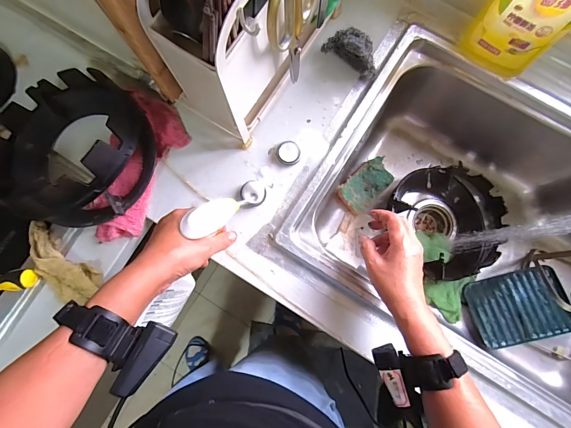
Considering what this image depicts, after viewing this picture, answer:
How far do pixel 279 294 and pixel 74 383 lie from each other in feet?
0.955

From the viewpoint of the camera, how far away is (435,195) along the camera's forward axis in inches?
27.33

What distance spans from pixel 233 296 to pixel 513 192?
0.943m

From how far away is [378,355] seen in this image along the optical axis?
0.398 meters

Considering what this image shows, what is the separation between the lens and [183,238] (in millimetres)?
364

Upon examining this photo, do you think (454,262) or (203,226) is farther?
(454,262)

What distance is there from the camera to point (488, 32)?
48.4cm

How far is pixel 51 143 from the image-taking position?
1.779 ft

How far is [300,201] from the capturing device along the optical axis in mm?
520

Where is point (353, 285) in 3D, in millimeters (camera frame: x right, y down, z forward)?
(104, 111, 500)

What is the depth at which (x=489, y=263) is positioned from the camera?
2.152ft

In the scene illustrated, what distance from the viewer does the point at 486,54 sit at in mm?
510

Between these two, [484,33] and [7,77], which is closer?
[484,33]

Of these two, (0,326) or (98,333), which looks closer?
(98,333)

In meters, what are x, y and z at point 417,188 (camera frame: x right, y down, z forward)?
(0.274, -0.053, 0.680)

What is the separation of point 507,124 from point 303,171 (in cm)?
45.7

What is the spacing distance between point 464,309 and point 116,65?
788 millimetres

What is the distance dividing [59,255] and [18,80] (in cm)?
33.1

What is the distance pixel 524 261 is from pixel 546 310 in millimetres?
99

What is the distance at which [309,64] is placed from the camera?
1.804ft

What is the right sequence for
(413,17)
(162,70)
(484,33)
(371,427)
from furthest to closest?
(371,427) → (413,17) → (484,33) → (162,70)

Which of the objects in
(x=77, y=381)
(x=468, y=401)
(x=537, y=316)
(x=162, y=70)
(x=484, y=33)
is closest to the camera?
(x=77, y=381)

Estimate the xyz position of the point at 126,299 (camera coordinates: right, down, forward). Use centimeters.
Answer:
(-15.3, 8.3, 31.3)
